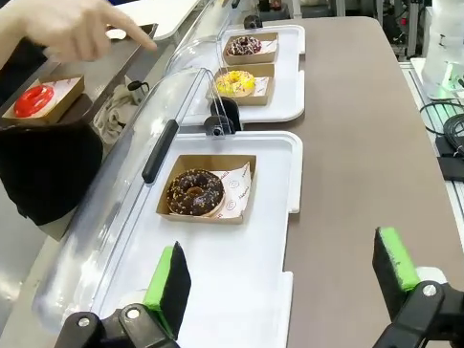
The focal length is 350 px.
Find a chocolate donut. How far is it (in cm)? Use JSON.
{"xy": [194, 193], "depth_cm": 54.0}
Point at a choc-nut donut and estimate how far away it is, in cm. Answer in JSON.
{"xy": [245, 45], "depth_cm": 89.5}
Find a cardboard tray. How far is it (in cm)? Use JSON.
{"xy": [186, 163], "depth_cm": 60.6}
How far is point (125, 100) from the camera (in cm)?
170.7
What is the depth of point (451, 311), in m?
0.079
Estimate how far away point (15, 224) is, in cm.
181.3
